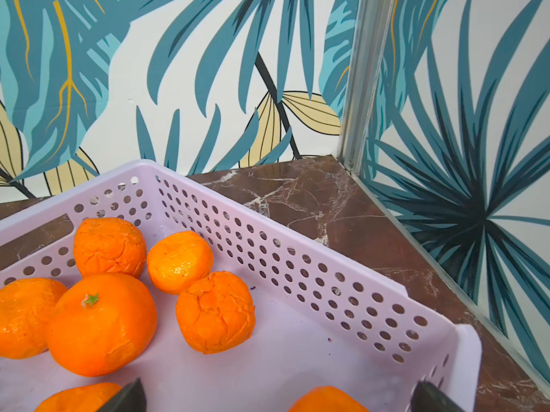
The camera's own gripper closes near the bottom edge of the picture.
How much approach distance remains between the fingertips and the pink basket at (344, 332)?
Approx. 11.5 cm.
Quick sanity check: is the bare orange at (181, 256) closer than 34 cm to the end effector tips? (yes/no)
yes
Follow the gripper's pointing line: does it get within 5 cm of the pink basket at (344, 332)? (yes/no)
no
